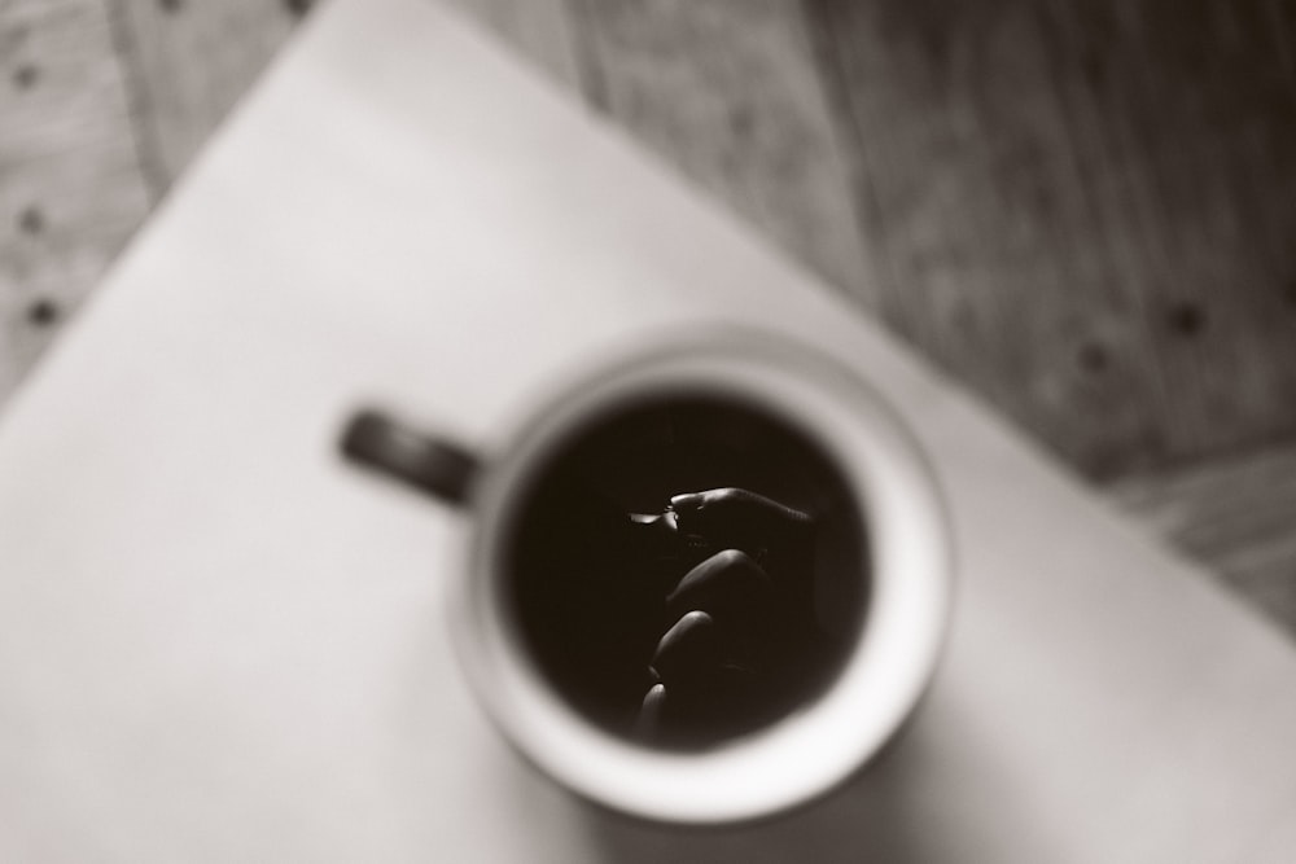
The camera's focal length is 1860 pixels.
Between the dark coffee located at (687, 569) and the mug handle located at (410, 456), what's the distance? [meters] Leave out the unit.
0.058

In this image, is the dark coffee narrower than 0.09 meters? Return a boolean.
true

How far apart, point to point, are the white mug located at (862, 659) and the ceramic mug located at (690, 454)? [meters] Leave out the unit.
0.051

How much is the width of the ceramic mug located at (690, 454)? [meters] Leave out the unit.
0.092

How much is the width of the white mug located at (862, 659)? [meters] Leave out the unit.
0.092

